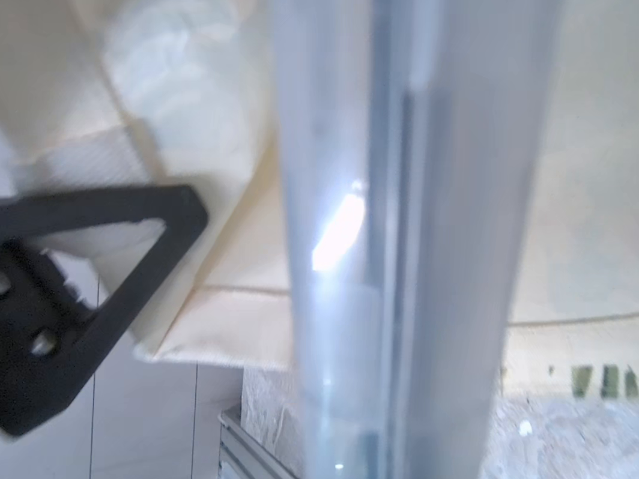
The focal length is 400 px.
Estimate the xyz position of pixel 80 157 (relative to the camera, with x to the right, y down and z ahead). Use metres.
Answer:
(-0.075, -0.024, 0.144)

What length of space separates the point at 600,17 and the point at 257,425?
523mm

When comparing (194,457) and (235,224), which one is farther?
(194,457)

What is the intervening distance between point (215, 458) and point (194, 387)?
0.111 metres

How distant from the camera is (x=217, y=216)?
174 millimetres

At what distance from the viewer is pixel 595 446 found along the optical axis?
18.0 centimetres

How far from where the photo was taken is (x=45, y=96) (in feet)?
0.420

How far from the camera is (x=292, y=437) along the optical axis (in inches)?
17.57

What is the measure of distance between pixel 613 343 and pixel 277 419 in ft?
1.287

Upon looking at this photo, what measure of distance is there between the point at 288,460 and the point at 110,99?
0.414 metres

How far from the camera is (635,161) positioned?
161 millimetres

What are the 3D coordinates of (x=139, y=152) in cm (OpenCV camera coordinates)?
(-6.0, -2.7, 14.9)

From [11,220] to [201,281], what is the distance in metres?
0.068

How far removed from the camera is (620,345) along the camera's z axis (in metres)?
0.169

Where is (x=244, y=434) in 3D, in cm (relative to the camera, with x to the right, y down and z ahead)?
(-9.8, 24.8, 55.9)

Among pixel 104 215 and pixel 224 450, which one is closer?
pixel 104 215

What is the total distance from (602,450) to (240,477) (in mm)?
496

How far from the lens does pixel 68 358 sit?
16.1 cm

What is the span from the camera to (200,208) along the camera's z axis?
16.6cm

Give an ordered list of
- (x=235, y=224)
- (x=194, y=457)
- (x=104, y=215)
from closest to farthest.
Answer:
(x=104, y=215), (x=235, y=224), (x=194, y=457)

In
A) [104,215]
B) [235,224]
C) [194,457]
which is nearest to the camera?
[104,215]

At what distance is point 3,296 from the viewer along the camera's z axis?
15.0 cm

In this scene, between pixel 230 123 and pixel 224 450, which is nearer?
pixel 230 123
